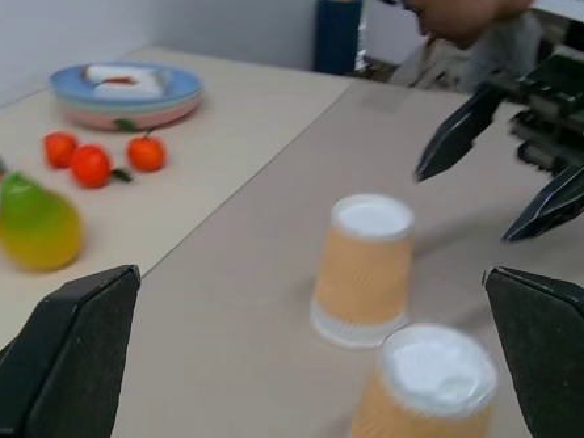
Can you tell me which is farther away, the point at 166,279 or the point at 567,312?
the point at 166,279
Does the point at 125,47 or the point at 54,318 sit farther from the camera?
the point at 125,47
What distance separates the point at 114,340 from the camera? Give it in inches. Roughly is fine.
about 3 inches
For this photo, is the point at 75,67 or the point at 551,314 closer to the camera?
the point at 551,314
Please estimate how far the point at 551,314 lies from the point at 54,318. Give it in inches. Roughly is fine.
about 3 inches
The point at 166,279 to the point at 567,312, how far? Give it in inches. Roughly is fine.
about 14 inches
